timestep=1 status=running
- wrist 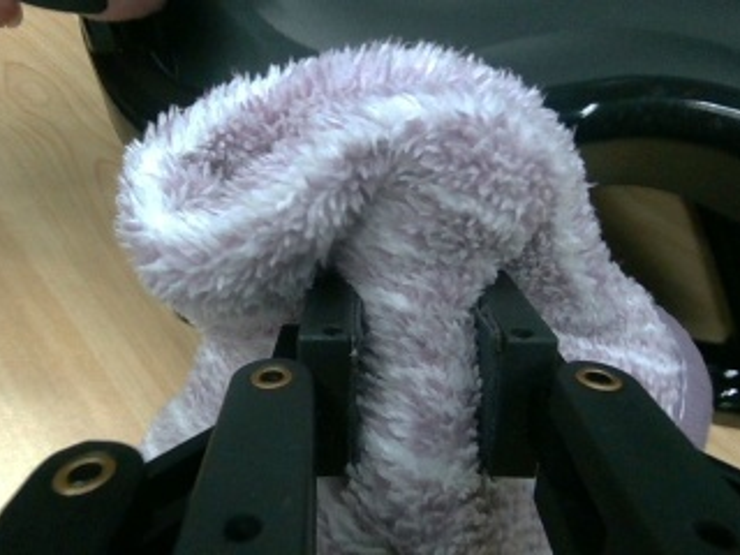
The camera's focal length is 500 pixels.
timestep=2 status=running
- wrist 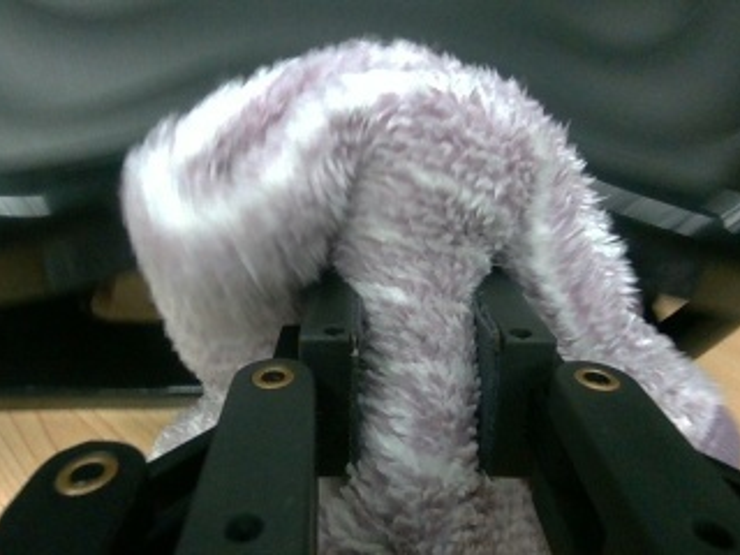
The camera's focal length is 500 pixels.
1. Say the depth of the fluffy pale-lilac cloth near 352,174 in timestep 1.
The fluffy pale-lilac cloth near 352,174 in timestep 1 is at a depth of 85 mm.
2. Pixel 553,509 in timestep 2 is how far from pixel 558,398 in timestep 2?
Taking depth into account, pixel 558,398 in timestep 2 and pixel 553,509 in timestep 2 are 15 mm apart.
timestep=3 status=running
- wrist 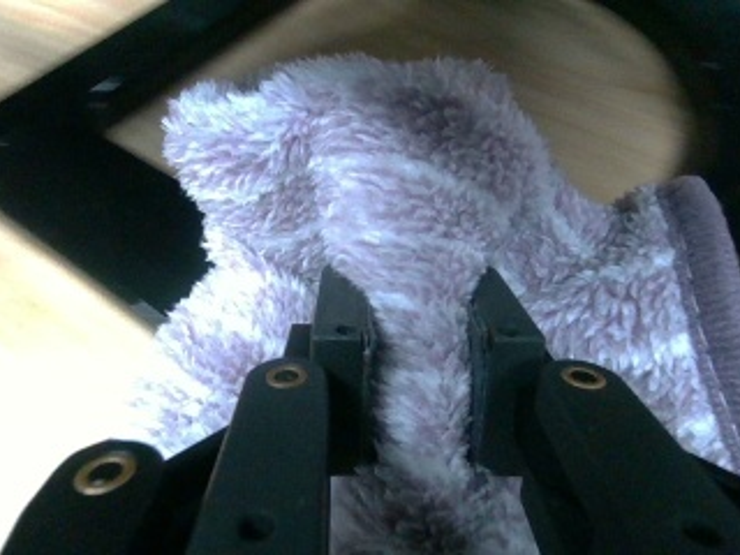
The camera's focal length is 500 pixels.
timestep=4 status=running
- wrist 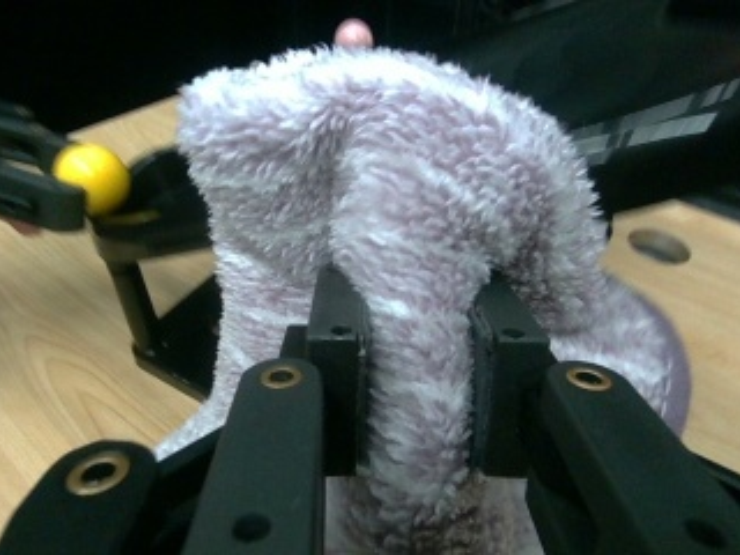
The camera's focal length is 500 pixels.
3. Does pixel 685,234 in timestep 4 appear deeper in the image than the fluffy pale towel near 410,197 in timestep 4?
yes
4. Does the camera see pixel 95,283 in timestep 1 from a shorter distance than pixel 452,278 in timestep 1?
no
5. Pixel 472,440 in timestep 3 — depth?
Relative to the camera, pixel 472,440 in timestep 3 sits at a depth of 84 mm.
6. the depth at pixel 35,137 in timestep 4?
Along the camera's viewing axis, pixel 35,137 in timestep 4 is 244 mm out.
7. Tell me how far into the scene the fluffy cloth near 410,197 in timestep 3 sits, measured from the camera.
The fluffy cloth near 410,197 in timestep 3 appears at a camera distance of 94 mm.
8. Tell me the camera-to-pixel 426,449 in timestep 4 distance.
The z-distance from the camera to pixel 426,449 in timestep 4 is 84 mm.
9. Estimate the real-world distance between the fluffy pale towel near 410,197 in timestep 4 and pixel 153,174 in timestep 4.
The fluffy pale towel near 410,197 in timestep 4 and pixel 153,174 in timestep 4 sit about 217 mm from each other.
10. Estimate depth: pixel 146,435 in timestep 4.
Measured from the camera, pixel 146,435 in timestep 4 is 276 mm away.
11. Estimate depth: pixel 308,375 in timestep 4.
Pixel 308,375 in timestep 4 is at a depth of 70 mm.
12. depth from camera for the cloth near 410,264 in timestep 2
The range from the camera to the cloth near 410,264 in timestep 2 is 86 mm.
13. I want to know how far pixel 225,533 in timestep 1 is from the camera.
Seen from the camera, pixel 225,533 in timestep 1 lies at a depth of 46 mm.
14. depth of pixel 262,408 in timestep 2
The distance from the camera to pixel 262,408 in timestep 2 is 63 mm.
